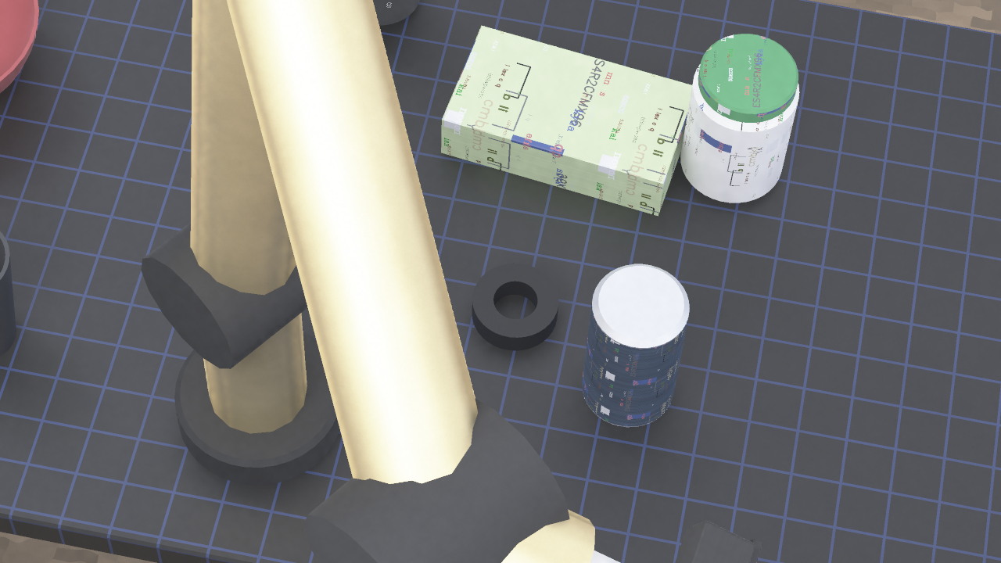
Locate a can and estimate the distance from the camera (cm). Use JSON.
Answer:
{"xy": [634, 345], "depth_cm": 159.8}

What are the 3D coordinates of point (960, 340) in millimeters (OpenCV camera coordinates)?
(336, 43, 1746)

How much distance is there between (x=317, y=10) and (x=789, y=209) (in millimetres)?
754

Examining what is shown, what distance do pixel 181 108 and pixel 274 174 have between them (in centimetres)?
70.5

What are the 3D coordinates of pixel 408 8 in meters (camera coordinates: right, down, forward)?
(-0.072, -0.213, 1.869)

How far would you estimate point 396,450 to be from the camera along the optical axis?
1.135 meters

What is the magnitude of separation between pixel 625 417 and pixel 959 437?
0.791 feet

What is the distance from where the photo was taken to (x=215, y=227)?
1413 mm

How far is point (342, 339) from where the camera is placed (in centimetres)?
113.5

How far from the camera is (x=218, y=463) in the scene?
5.404 ft

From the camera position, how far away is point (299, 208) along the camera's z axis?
1.132 m

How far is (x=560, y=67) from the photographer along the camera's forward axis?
1.807 m

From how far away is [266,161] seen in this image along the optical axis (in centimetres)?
133.4

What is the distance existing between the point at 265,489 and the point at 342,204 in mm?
581

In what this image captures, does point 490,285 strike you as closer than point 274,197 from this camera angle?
No

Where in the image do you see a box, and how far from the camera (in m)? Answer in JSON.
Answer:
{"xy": [567, 120], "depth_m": 1.782}

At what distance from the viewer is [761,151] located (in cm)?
174.0

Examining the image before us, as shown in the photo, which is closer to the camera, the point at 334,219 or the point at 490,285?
the point at 334,219

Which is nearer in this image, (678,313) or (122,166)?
(678,313)
